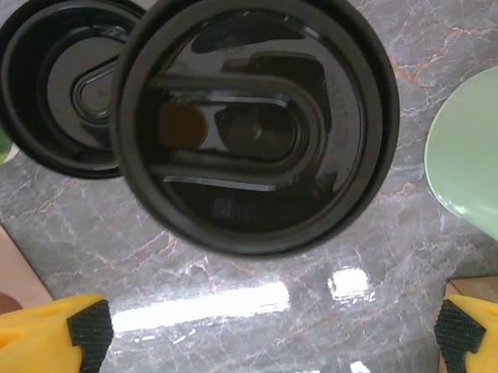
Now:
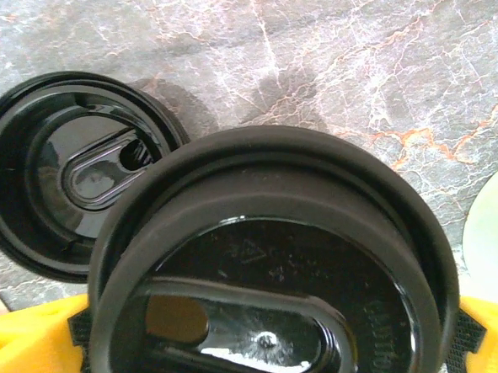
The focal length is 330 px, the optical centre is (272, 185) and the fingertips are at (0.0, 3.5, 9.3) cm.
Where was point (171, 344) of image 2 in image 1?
[179, 150]
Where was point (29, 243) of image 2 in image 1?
[47, 146]
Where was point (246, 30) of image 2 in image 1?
out of view
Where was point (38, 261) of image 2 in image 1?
[55, 159]
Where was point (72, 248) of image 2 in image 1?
[81, 156]
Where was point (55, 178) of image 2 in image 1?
[65, 93]
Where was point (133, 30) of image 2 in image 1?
out of view
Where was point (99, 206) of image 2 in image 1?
[103, 120]
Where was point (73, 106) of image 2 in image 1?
[82, 27]
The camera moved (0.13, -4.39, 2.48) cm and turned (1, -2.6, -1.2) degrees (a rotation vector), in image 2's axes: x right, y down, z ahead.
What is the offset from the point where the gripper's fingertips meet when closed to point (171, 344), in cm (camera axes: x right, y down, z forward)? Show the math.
In image 1: (179, 150)
Lens distortion: small
Without the rotation = (179, 150) rotated by (-1, 2.6, 1.2) degrees = (196, 154)
Disparity in y = 154 - 344 = -190 px
Pixels from centre = 154 - 185 = -31 px
Depth = (focal length · move down - pixels from centre · move ahead) / disparity = (330 · (-4.39) - (-31) · 2.48) / (-190) = (-1448.7 - (-76.88)) / (-190) = -1371.82 / (-190) = 7.2 cm
Right of the camera = (x - centre x) · depth / focal length = (171 - 272) · 7.2 / 330 = -2.2 cm
Down from the camera = (y - centre y) · depth / focal length = (344 - 185) · 7.2 / 330 = 3.5 cm
From the fingertips = (right, down, depth) - fingertips = (-2.2, 3.5, 7.2) - (0.0, 3.5, 9.3) = (-2.2, 0.0, -2.1) cm
Between the fingers? maybe
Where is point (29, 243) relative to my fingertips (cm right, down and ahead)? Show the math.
In image 1: (47, 146)
Lens distortion: small
Without the rotation = (47, 146) rotated by (-1, 2.6, 1.2) degrees = (69, 148)
Disparity in y = 148 - 243 = -95 px
Pixels from centre = 148 - 185 = -37 px
Depth = (focal length · move down - pixels from centre · move ahead) / disparity = (330 · (-4.39) - (-37) · 2.48) / (-95) = (-1448.7 - (-91.76)) / (-95) = -1356.94 / (-95) = 14.3 cm
Right of the camera = (x - centre x) · depth / focal length = (29 - 272) · 14.3 / 330 = -10.5 cm
Down from the camera = (y - centre y) · depth / focal length = (243 - 185) · 14.3 / 330 = 2.5 cm
From the fingertips = (right, down, depth) - fingertips = (-10.5, 2.5, 14.3) - (0.0, 3.5, 9.3) = (-10.5, -1.0, 5.0) cm
Between the fingers? no
